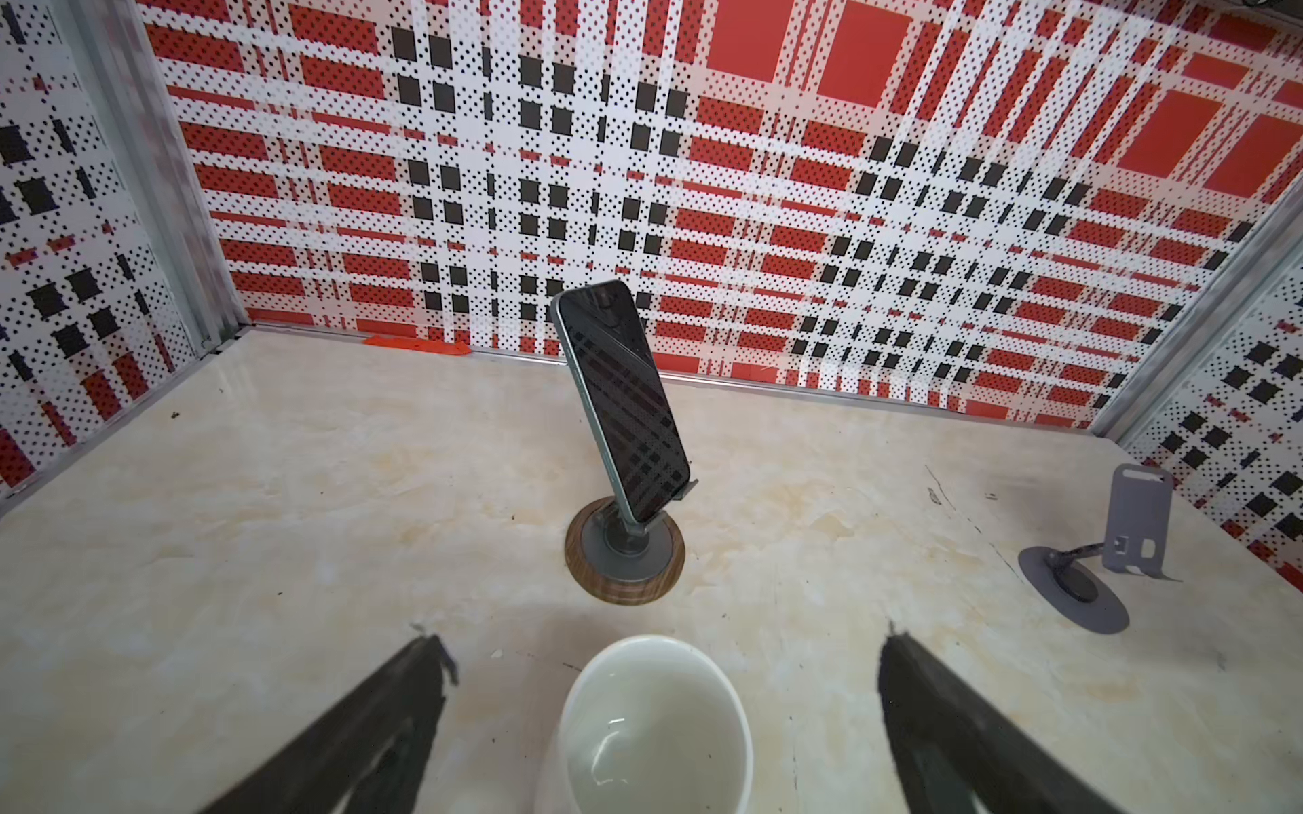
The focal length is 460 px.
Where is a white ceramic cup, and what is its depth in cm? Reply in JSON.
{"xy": [649, 750], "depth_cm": 24.8}
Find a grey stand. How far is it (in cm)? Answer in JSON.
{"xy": [1133, 547], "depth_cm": 36.6}
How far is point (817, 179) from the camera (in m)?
0.506
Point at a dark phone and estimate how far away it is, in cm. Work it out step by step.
Pixel: (599, 326)
Edges: (585, 286), (661, 508)
Size in pixels = √((661 - 585)² + (508 - 286)²) = 235 px
True size ≈ 14.6 cm
Depth = focal length × true size / size in pixels = 460 × 14.6 / 235 = 28.6 cm
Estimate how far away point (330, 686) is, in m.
0.254
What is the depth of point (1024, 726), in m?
0.308
